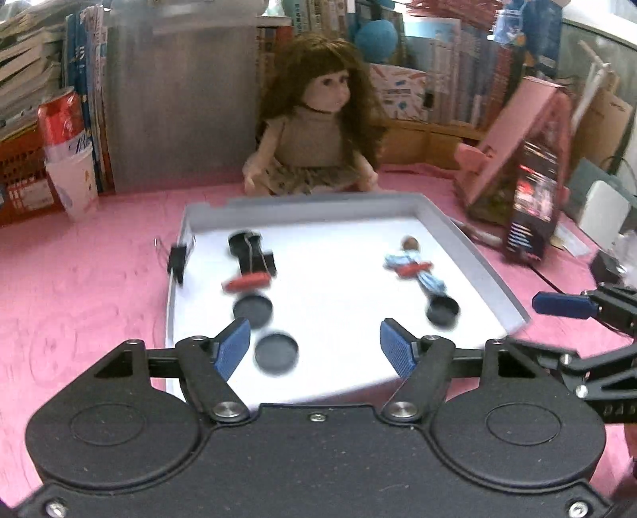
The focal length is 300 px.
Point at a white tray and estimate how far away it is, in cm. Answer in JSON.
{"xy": [470, 247], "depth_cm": 30.4}
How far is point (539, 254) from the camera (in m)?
0.334
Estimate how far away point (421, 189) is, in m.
0.476
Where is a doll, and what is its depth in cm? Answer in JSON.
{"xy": [318, 135], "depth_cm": 37.5}
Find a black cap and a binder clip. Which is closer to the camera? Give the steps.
Black cap: at (276, 352), depth ~ 21.3 cm
Binder clip: at (177, 259), depth ~ 23.6 cm
Comparison: 21.3 < 23.6
Closer to the camera: black cap
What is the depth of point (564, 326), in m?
0.259
